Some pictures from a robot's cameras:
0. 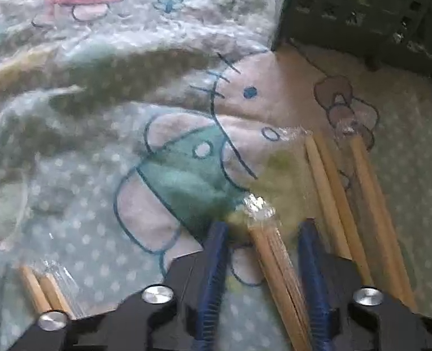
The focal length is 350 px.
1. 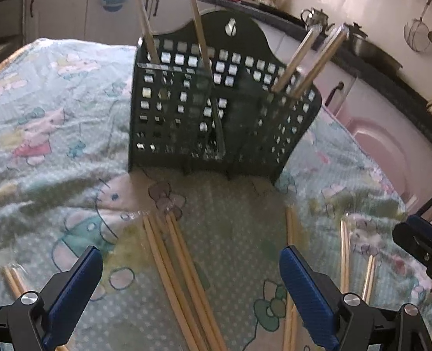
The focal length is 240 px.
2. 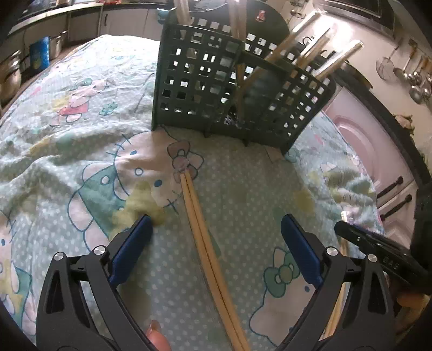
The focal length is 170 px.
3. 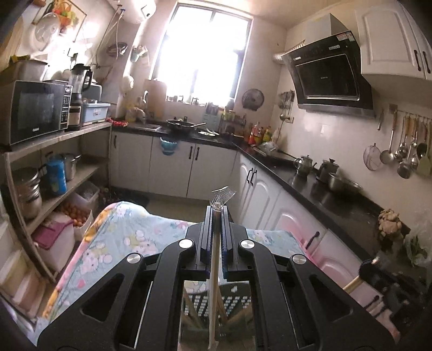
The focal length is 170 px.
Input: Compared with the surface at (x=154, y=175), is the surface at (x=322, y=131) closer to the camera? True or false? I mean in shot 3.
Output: True.
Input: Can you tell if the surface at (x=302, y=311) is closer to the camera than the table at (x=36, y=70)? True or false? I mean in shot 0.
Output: True.
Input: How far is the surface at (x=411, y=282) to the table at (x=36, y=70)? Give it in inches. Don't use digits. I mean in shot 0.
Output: Seven inches.
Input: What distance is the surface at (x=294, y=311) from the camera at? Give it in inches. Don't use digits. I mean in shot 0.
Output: Four inches.
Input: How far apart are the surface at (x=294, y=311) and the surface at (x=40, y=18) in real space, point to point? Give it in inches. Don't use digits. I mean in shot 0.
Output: Seven inches.
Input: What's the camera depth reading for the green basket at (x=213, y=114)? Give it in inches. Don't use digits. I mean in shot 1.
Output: Eight inches.
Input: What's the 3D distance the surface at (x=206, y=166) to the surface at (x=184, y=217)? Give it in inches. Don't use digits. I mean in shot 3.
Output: Twenty-one inches.
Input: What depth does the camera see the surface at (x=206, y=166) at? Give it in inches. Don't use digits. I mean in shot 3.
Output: Sixty-four inches.
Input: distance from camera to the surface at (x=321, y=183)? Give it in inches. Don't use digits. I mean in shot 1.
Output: Twelve inches.
